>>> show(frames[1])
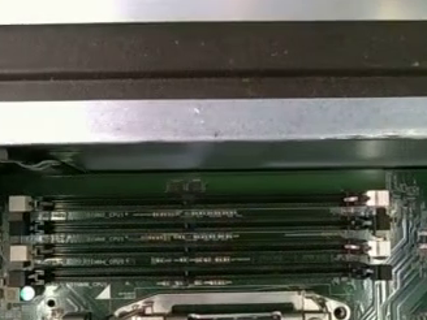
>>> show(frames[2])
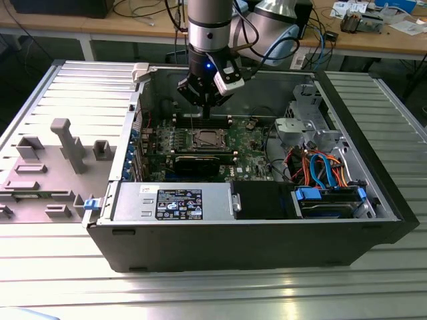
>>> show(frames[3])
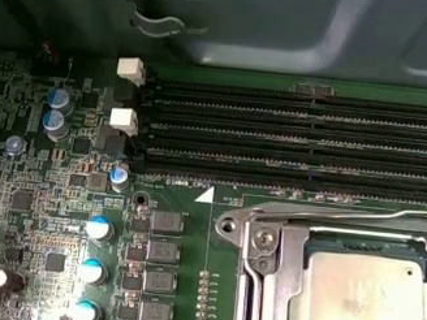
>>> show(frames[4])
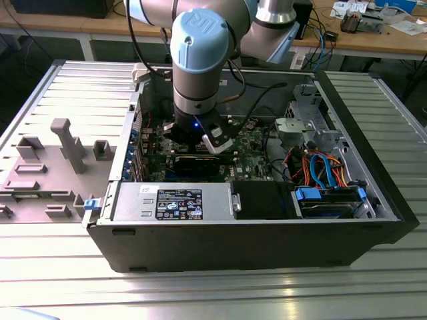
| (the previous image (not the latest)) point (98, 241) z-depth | 17.6cm |
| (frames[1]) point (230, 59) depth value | 8.0cm |
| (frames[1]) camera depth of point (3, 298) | 21.7cm |
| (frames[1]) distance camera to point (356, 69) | 8.1cm |
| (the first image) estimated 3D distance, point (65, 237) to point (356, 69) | 16.9cm |
